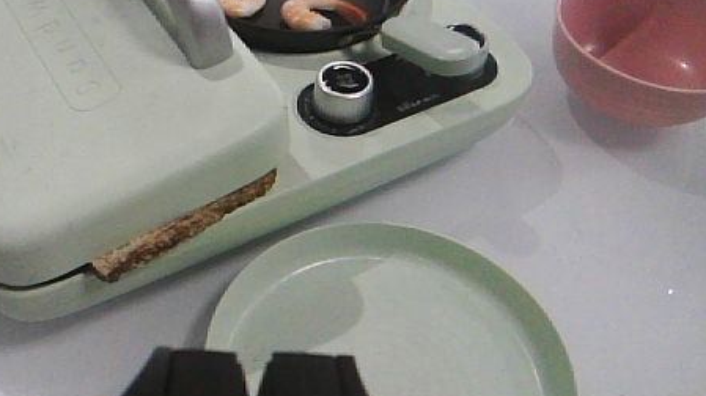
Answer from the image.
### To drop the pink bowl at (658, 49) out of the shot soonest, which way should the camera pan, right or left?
Left.

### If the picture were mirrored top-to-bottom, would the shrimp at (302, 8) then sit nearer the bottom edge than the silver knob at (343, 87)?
Yes.

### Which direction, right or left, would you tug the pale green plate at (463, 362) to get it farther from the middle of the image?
Right.

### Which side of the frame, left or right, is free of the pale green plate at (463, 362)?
Left.

